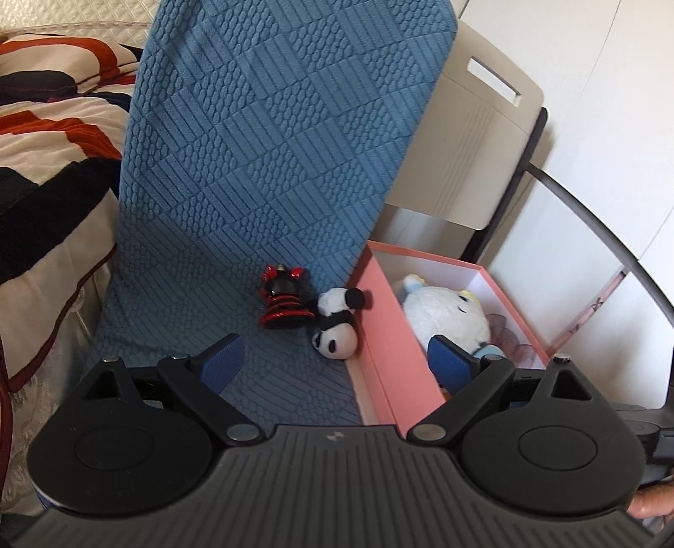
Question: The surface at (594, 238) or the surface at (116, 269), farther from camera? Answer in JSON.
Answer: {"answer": "surface at (594, 238)"}

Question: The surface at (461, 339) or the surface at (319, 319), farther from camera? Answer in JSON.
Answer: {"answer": "surface at (319, 319)"}

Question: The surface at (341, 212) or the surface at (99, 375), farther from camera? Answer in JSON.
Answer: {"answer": "surface at (341, 212)"}

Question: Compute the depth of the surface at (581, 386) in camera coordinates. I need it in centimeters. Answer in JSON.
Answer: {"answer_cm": 7.2}

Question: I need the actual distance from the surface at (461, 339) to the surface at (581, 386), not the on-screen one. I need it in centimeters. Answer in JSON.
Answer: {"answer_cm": 31.3}

